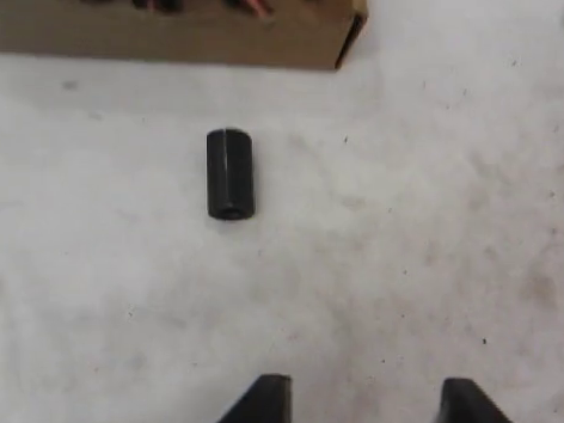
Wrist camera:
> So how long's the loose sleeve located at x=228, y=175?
0.035 meters
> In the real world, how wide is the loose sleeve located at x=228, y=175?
0.017 meters
